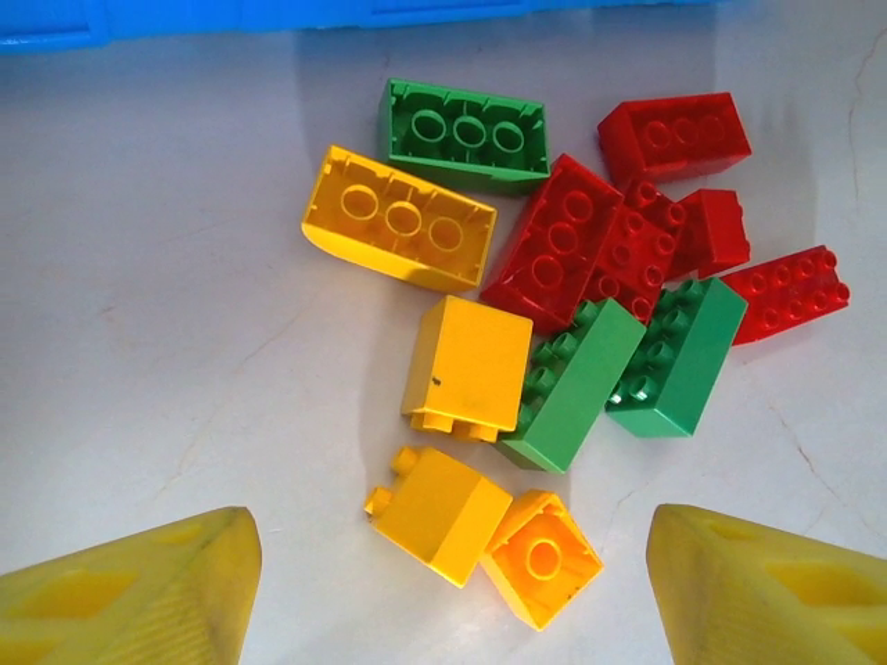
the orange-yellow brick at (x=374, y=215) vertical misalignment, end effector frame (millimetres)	up by 27
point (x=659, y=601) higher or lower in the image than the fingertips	lower
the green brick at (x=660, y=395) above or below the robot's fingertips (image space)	above
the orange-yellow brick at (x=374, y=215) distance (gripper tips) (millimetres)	122
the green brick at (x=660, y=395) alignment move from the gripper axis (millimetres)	right by 76, down by 34
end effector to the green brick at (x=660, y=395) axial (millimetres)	99
